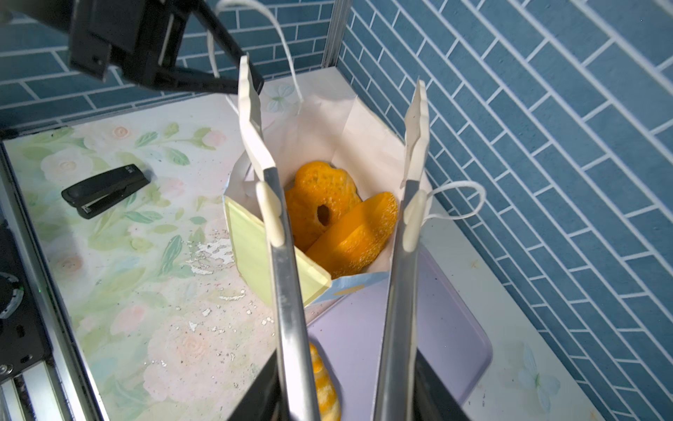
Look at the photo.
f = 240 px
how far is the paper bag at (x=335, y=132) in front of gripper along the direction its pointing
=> 29.0 cm
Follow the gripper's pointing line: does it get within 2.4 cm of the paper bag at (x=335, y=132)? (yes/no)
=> no
